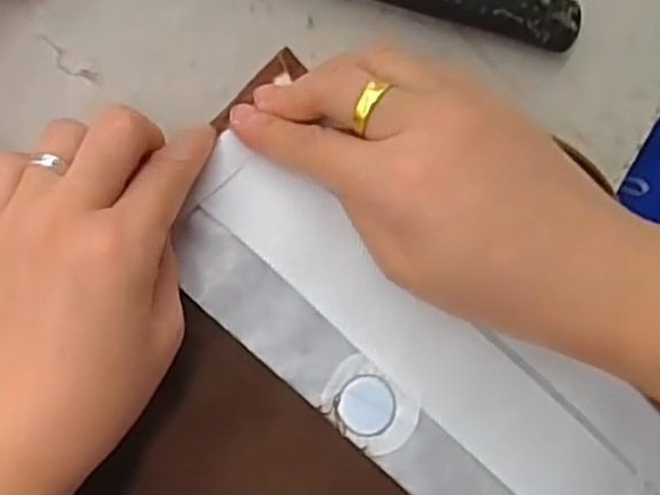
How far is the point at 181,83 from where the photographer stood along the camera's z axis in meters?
0.268

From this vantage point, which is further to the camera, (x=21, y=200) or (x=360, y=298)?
(x=360, y=298)

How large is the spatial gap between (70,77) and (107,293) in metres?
0.099

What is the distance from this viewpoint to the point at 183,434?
255 mm

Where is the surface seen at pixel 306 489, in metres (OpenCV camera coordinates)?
(-0.010, 0.086, 0.265)

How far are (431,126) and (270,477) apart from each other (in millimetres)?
134

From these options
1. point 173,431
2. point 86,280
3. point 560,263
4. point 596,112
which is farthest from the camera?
point 596,112

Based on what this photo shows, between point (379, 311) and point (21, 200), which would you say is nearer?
point (21, 200)

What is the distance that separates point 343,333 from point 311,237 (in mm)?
37

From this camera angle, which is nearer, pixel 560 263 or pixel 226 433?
pixel 560 263

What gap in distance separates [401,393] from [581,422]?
0.068 metres

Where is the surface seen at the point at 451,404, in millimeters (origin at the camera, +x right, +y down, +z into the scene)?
(43, 57, 279)

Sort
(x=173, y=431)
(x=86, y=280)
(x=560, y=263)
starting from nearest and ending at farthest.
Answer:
(x=86, y=280)
(x=560, y=263)
(x=173, y=431)

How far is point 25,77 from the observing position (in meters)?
0.252

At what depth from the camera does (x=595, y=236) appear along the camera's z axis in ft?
0.748

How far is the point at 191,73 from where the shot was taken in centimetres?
27.0

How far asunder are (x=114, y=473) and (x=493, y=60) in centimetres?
21.9

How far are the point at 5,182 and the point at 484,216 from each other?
0.149 metres

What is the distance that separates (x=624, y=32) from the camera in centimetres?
32.5

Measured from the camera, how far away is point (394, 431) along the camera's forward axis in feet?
0.901

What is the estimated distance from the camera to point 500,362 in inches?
11.10

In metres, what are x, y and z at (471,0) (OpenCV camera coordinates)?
(0.054, -0.096, 0.286)

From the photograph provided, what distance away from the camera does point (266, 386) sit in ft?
0.862
